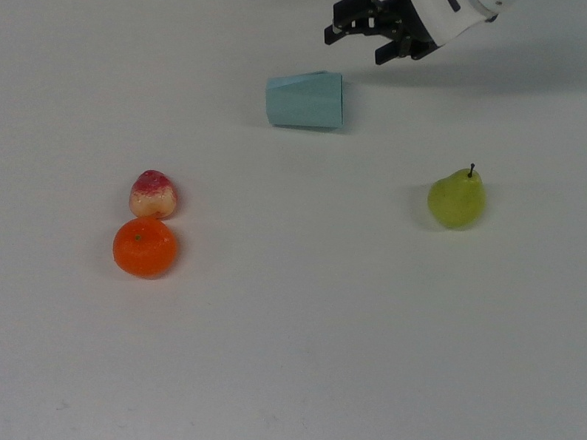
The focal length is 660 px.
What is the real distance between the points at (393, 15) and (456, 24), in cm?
11.1
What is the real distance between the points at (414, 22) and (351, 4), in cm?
7.8
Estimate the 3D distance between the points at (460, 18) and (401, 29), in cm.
12.7
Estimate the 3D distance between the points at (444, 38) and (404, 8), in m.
0.089
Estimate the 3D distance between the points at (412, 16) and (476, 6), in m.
0.081
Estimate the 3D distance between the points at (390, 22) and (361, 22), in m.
0.036
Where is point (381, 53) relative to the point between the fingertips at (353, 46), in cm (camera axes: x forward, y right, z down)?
2.0, 3.9, 0.4
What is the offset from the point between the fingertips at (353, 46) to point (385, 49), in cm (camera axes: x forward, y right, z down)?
1.5, 4.4, 0.1
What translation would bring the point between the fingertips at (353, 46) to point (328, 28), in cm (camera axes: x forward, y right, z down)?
-4.4, -3.1, -1.3
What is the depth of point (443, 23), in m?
0.686
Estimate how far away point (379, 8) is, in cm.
77.6
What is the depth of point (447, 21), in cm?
68.7
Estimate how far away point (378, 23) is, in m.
0.796
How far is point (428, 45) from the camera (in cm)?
85.2
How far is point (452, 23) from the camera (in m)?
0.690
